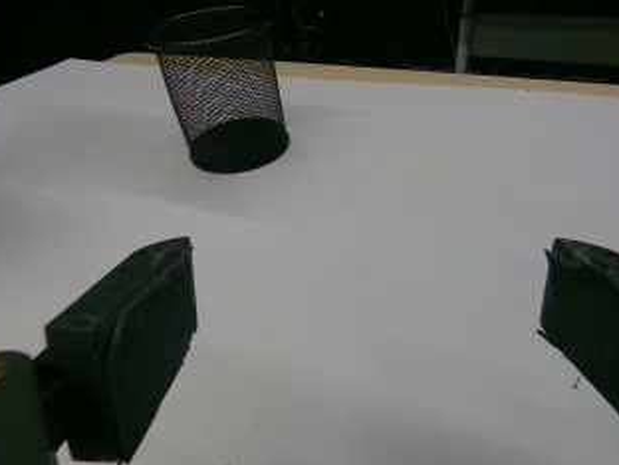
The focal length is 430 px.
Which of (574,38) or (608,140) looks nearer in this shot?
(608,140)

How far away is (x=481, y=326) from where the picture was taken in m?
0.200

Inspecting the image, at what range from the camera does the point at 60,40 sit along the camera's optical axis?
122.9 centimetres

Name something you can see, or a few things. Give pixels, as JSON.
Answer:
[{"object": "mesh cup", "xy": [221, 88]}]

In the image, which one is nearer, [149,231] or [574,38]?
[149,231]

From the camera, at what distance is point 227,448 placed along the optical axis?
0.564ft

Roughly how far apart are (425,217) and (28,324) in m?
0.232

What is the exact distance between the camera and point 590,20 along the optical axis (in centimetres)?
137.3

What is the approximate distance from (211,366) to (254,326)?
0.028 meters

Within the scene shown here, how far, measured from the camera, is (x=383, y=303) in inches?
8.60

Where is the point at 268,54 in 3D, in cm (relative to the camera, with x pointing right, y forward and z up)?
(-2.8, 30.6, 12.6)

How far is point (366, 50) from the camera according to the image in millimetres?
1884

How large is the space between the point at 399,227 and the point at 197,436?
0.515ft

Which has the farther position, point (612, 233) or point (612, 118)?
point (612, 118)

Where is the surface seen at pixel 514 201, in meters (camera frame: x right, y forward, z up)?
(0.131, 0.268, 0.020)

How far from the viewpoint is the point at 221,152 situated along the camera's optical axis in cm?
32.3

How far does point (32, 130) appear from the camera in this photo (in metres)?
0.437

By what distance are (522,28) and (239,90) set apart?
1.531m
